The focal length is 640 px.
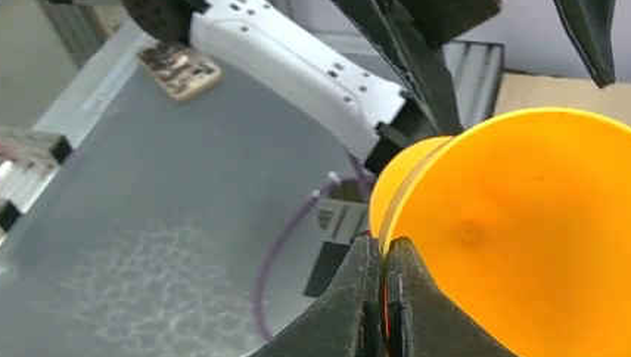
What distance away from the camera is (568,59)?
79.1 cm

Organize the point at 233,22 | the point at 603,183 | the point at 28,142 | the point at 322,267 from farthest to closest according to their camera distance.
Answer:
1. the point at 28,142
2. the point at 322,267
3. the point at 233,22
4. the point at 603,183

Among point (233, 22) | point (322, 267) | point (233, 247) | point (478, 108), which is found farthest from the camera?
point (478, 108)

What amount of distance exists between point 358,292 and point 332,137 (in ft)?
2.205

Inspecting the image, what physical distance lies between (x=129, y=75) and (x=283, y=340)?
91.5cm

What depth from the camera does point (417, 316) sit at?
0.305 ft

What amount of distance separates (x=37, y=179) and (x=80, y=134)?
8.0 centimetres

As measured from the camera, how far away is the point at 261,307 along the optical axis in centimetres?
63.9

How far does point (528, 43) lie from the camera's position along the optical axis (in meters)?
0.803

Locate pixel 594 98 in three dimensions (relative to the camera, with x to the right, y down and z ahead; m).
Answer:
(0.337, -0.097, 0.738)

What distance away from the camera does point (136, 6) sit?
57.9 cm

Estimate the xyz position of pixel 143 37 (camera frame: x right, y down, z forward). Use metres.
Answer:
(-0.255, -0.213, 1.003)

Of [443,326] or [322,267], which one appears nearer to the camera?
[443,326]

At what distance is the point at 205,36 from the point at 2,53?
94.06 inches

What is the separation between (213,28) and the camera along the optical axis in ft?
1.846

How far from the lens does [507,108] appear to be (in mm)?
759

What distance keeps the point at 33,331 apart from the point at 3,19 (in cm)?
251.3

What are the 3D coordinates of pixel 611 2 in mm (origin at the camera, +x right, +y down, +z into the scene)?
(137, -82, 283)

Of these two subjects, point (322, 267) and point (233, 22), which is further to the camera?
point (322, 267)

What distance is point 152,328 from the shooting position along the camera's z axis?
2.142 ft

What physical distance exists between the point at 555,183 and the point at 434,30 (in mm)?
201

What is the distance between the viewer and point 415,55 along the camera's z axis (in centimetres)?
30.8
